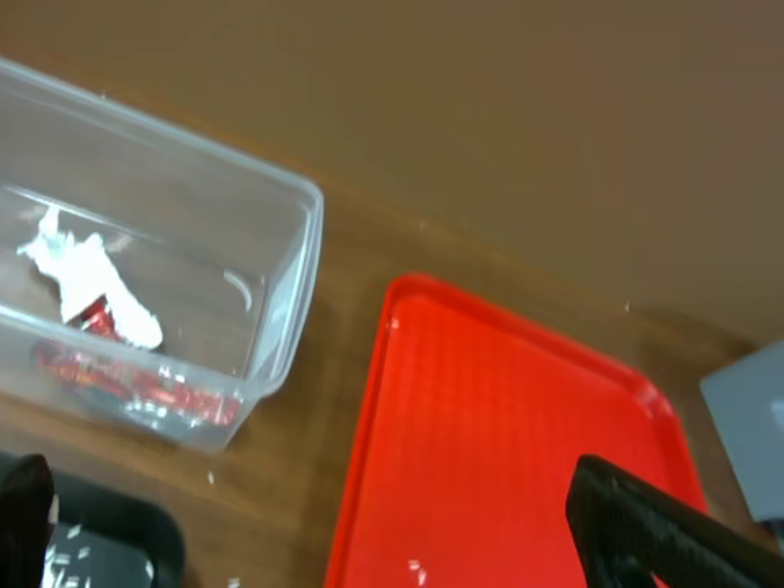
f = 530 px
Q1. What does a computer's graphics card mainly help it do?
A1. Render images and video

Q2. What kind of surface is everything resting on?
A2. A brown, wood-look surface

Q3. how to center the jaws on the black tray located at 120,531? left or right, up or down, how much
A3. 9.9 cm to the left and 15.2 cm down

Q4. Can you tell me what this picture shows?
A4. A clear plastic tub holding a crumpled white item and some shiny wrapped pieces sits near a ribbed tray, with a dark container and a pale boxy object at the edges.

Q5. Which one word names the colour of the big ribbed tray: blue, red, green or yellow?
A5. Red

